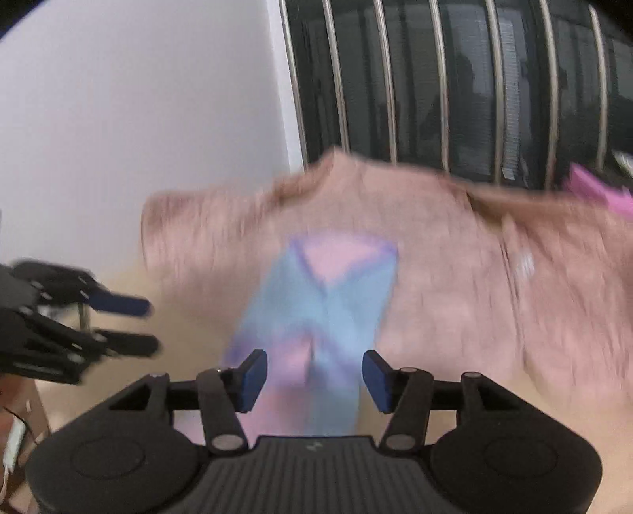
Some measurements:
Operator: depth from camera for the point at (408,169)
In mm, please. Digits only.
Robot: 640
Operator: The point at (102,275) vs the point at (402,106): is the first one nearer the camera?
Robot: yes
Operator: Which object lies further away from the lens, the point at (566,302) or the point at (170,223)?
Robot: point at (170,223)
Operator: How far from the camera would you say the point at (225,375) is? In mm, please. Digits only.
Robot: 93
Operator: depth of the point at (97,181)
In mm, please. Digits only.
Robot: 453
